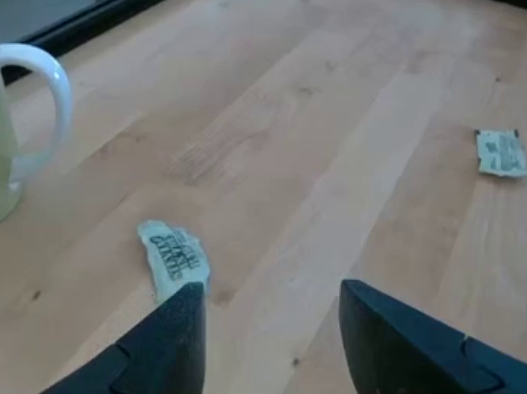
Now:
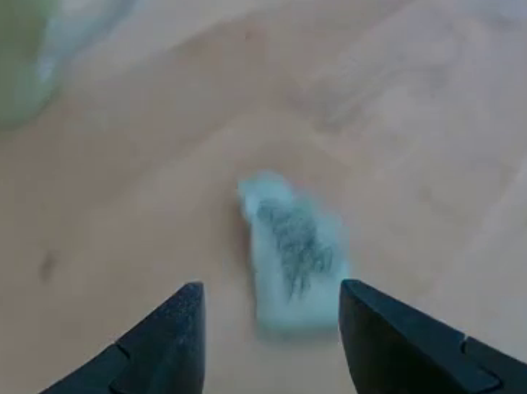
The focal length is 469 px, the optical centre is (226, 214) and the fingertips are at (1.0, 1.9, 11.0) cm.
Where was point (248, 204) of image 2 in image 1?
[143, 239]
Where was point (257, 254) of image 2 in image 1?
[152, 265]
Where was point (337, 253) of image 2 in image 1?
[199, 255]
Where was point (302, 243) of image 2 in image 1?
[177, 254]
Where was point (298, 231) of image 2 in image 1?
[174, 248]
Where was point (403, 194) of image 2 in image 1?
[240, 214]
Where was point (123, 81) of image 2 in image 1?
[63, 183]
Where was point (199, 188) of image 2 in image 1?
[115, 237]
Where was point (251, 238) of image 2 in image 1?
[148, 257]
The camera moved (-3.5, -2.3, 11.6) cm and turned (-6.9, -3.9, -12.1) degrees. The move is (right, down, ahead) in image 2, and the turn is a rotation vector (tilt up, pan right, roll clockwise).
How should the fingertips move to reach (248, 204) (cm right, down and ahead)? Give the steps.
Same point in image 1: (143, 239)
Lens distortion: small
Without the rotation = (143, 239) rotated by (6.9, 3.9, 12.1) degrees = (178, 168)
Disparity in x = 178 - 248 = -70 px
Pixels from centre = 178 - 226 = -48 px
Depth = (focal length * move right - pixels from centre * move ahead) / disparity = (469 * (-3.5) - (-48) * 11.6) / (-70) = (-1641.5 - (-556.8)) / (-70) = -1084.7 / (-70) = 15.5 cm
Right of the camera = (x - centre x) * depth / focal length = (248 - 226) * 15.5 / 469 = 0.7 cm
Down from the camera = (y - centre y) * depth / focal length = (204 - 214) * 15.5 / 469 = -0.3 cm
From the fingertips = (right, down, depth) - fingertips = (0.7, -0.3, 15.5) - (1.0, 1.9, 11.0) = (-0.3, -2.2, 4.5) cm
Between the fingers? no
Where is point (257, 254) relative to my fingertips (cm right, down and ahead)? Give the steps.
Same point in image 1: (152, 265)
Lens distortion: small
Without the rotation = (152, 265) rotated by (6.9, 3.9, 12.1) degrees = (181, 195)
Disparity in x = 181 - 257 = -76 px
Pixels from centre = 181 - 226 = -45 px
Depth = (focal length * move right - pixels from centre * move ahead) / disparity = (469 * (-3.5) - (-45) * 11.6) / (-76) = (-1641.5 - (-522)) / (-76) = -1119.5 / (-76) = 14.7 cm
Right of the camera = (x - centre x) * depth / focal length = (257 - 226) * 14.7 / 469 = 1.0 cm
Down from the camera = (y - centre y) * depth / focal length = (254 - 214) * 14.7 / 469 = 1.3 cm
From the fingertips = (right, down, depth) - fingertips = (1.0, 1.3, 14.7) - (1.0, 1.9, 11.0) = (0.0, -0.6, 3.7) cm
Between the fingers? no
